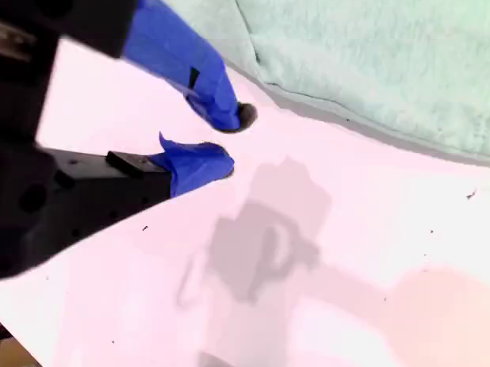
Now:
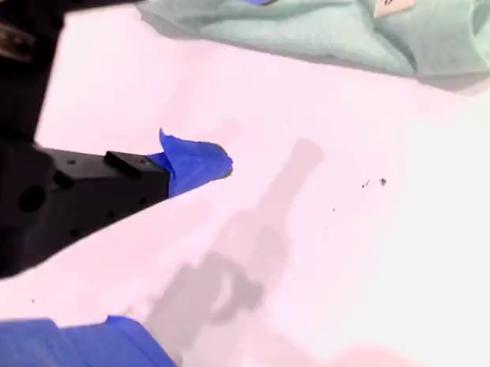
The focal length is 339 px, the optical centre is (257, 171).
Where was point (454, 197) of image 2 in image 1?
out of view
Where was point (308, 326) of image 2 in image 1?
out of view
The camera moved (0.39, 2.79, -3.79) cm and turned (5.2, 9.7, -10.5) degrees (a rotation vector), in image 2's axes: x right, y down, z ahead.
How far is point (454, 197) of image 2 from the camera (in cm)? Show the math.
In image 1: out of view, so can't triangulate
Estimated depth ≈ 15.1 cm
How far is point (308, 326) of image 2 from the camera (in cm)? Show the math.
In image 1: out of view, so can't triangulate
Estimated depth ≈ 15.0 cm
